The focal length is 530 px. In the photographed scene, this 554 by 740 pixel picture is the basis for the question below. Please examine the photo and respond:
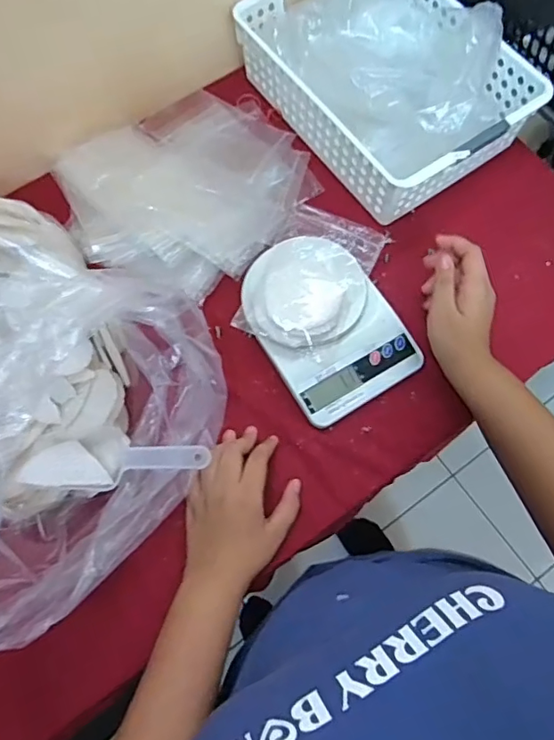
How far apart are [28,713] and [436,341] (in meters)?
0.485

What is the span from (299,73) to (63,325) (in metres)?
0.376

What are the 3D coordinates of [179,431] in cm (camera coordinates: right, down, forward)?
(-8.7, 5.5, 47.0)

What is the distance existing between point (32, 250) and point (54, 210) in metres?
0.150

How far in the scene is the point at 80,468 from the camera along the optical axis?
0.454 meters

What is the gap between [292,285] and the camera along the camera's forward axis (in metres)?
0.506

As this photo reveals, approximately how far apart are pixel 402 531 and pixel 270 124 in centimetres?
96.7

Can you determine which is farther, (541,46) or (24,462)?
(541,46)

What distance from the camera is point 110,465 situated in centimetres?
45.8

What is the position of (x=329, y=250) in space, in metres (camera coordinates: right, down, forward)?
(0.052, -0.119, 0.529)

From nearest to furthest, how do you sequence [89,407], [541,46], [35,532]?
[35,532]
[89,407]
[541,46]

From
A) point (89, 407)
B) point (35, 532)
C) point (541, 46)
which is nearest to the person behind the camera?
point (35, 532)

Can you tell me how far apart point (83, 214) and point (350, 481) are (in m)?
0.386

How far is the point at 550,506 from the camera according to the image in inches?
17.31

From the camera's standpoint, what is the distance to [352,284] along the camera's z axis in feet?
1.681

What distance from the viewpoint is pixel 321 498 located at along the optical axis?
488 mm

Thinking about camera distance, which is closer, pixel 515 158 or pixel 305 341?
pixel 305 341

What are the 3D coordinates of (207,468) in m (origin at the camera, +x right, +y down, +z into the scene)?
(-0.060, 0.085, 0.459)

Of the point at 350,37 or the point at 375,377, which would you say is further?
the point at 350,37

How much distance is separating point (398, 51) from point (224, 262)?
0.306 metres

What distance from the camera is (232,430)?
0.505 m

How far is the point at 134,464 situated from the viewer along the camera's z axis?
17.72 inches

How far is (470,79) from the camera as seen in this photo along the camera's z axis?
0.496m
